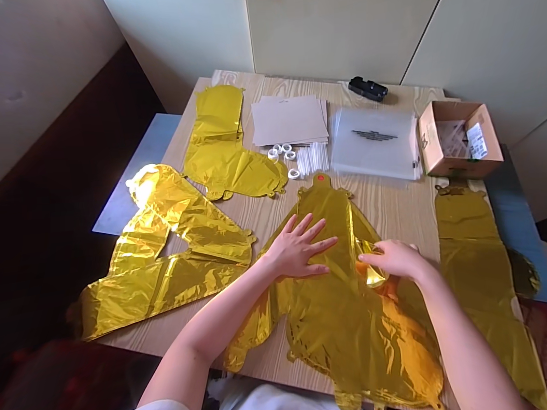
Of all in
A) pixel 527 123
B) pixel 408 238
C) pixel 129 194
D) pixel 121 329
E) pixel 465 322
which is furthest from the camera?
pixel 527 123

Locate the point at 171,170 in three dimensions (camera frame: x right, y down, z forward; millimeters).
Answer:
(-266, -91, 618)

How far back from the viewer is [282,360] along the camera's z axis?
1.374 feet

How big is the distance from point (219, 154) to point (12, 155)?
0.644m

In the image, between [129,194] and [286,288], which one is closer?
[286,288]

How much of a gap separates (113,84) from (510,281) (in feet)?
4.448

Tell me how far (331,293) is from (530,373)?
0.341 meters

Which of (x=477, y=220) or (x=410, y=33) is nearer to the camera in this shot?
(x=477, y=220)

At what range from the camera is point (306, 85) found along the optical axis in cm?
75.5

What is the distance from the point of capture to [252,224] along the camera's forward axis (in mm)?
543

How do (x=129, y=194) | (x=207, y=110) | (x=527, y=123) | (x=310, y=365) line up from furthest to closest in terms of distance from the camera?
1. (x=527, y=123)
2. (x=207, y=110)
3. (x=129, y=194)
4. (x=310, y=365)

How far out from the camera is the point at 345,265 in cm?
48.7

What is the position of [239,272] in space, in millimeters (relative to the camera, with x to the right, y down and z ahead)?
(-69, 138, 488)

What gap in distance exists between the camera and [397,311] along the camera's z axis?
451mm

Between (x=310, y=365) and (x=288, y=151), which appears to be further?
(x=288, y=151)

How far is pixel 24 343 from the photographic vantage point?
74.0 cm

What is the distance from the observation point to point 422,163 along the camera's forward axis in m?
0.592

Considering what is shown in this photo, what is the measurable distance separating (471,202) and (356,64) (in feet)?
1.654

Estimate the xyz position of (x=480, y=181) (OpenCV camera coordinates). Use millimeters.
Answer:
(496, -56, 569)

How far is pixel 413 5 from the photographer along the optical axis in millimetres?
586

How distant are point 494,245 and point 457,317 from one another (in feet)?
0.873

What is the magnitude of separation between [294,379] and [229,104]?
27.56 inches

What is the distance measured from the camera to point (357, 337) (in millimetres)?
431
